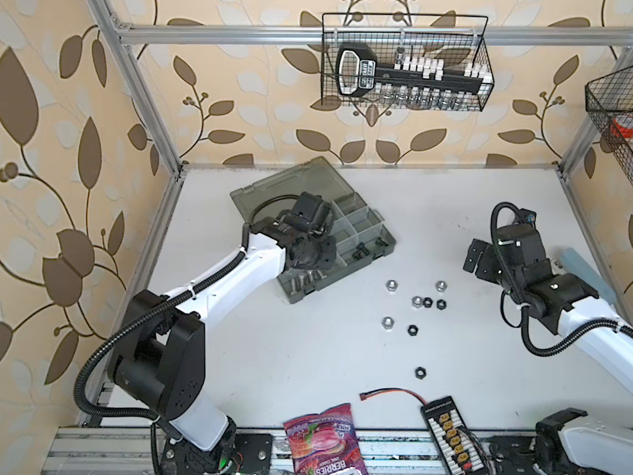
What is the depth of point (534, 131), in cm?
116.4
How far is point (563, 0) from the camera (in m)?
0.89
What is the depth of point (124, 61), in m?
0.97
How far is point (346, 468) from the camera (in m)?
0.72
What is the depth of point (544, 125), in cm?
115.1
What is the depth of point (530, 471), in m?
0.74
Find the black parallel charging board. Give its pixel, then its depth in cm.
(448, 432), 76.5 cm
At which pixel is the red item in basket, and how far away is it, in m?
(623, 125), 0.889 m
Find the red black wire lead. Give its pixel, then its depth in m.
(363, 396), 0.822 m
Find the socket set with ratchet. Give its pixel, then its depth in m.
(406, 80), 0.854 m
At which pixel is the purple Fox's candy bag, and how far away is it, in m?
(332, 468), 0.717 m
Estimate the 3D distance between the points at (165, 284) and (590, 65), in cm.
116.1
